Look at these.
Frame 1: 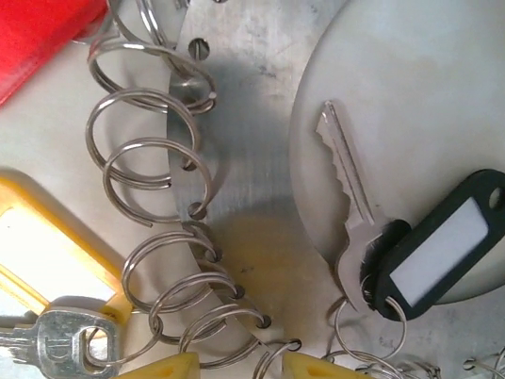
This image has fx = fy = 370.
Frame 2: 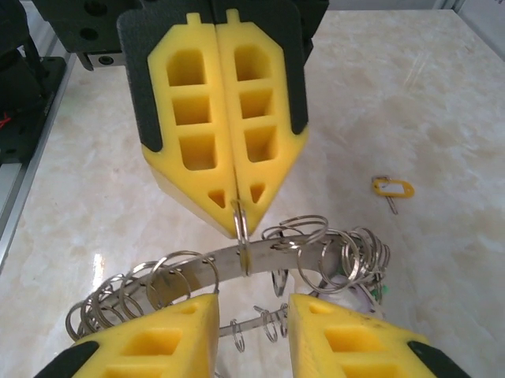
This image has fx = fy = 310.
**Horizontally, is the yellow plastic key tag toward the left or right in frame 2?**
right

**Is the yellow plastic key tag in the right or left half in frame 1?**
left

